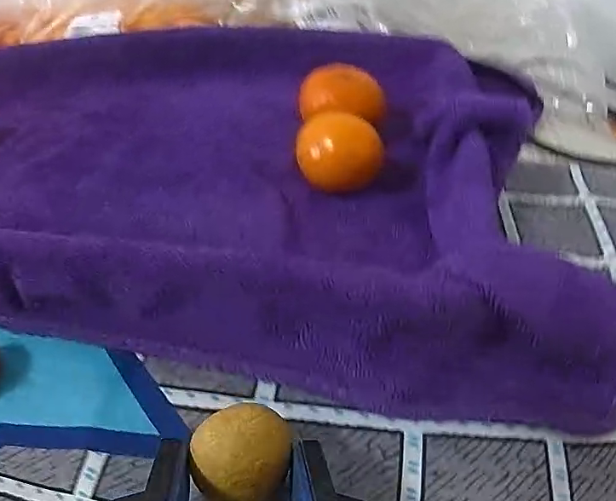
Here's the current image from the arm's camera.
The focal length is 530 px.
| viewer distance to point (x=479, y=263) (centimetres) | 13.1 |
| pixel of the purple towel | (x=162, y=221) |
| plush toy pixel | Not in view. |
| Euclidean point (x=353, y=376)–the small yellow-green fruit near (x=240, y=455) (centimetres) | 4.4 |
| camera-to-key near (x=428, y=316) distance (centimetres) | No key in this image. |
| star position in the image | Star not found. |
